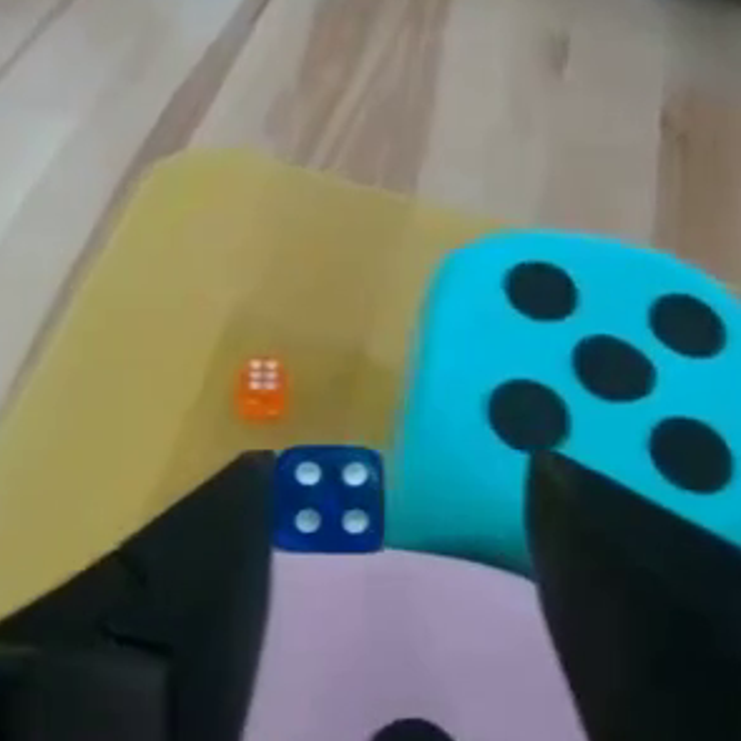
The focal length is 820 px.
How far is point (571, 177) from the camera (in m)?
0.318
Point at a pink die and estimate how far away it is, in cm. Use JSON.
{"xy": [385, 679], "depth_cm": 13.2}
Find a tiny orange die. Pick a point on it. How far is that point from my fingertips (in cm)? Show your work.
Where the fingertips would meet: pixel (406, 481), depth: about 10.9 cm
Tiny orange die: pixel (262, 390), depth: about 24.0 cm
Forward = object depth - fingertip depth = 24.0 - 10.9 = 13.1 cm
Right of the fingertips: about -2.9 cm
Down from the fingertips: about -0.4 cm
Distance = sqrt(forward^2 + right^2 + down^2) = sqrt(13.1^2 + (-2.9)^2 + (-0.4)^2) = 13.4 cm
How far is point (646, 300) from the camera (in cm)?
18.1
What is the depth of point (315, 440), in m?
0.246
